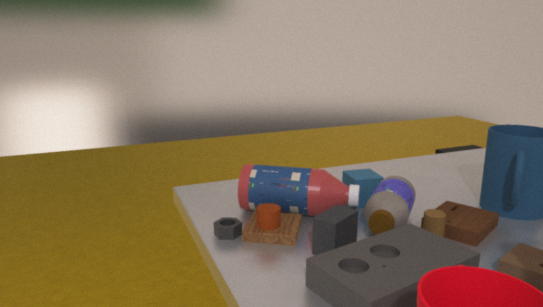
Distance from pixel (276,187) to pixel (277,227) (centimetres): 6.9
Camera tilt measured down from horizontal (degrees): 15
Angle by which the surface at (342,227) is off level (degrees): 90
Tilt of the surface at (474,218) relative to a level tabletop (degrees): 0
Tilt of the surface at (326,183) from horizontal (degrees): 52
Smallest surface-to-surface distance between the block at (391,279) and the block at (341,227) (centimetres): 2.2
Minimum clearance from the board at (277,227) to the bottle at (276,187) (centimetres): 0.8
